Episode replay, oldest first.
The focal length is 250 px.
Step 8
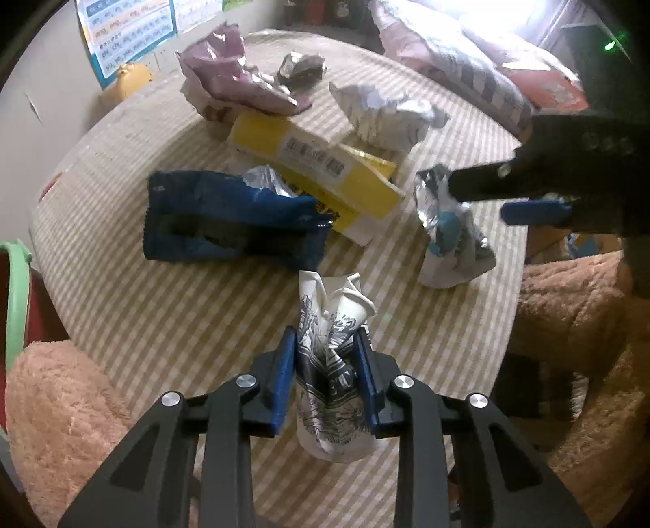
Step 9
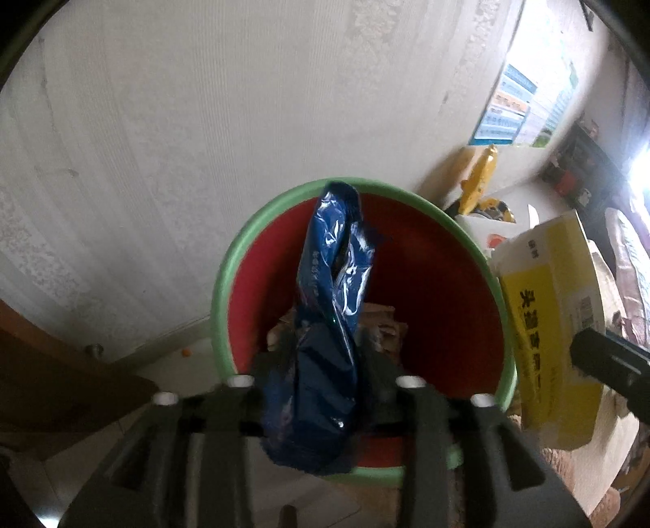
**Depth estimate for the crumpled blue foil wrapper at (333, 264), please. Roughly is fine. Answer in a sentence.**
The crumpled blue foil wrapper at (333, 264) sits about 108 mm away.

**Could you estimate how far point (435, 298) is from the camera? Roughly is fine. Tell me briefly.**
Roughly 257 mm.

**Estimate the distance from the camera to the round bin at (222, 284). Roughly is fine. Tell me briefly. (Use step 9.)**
Estimated at 157 mm.

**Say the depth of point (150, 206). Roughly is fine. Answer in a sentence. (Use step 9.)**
It's 254 mm away.

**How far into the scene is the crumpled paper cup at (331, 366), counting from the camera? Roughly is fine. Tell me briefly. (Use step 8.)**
Close to 97 mm.

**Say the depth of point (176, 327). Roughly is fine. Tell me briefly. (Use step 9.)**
Roughly 488 mm.

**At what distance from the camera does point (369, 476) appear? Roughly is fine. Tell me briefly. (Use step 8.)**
Around 115 mm.

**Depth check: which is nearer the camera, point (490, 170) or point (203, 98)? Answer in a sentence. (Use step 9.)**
Point (203, 98) is nearer the lens.

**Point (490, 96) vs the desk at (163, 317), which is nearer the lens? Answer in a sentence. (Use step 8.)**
The desk at (163, 317) is nearer the lens.

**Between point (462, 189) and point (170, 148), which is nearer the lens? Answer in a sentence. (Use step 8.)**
Point (462, 189) is the nearer one.

